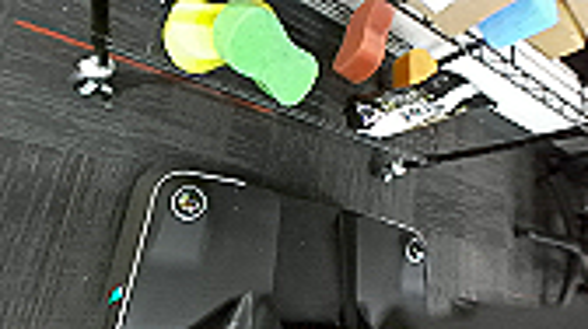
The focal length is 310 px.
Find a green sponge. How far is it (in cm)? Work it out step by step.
Position in the image: (257, 50)
Opposite edges: (245, 71), (285, 31)
Size in the image = sqrt((285 - 245)^2 + (71 - 31)^2) = 57 px
Physical size ≈ 10.0 cm
Depth = focal length * physical size / size in the image = 310 * 10.0 / 57 = 54.4 cm
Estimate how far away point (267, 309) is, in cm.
53.3
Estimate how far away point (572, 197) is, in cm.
167.9
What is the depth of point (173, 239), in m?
0.486
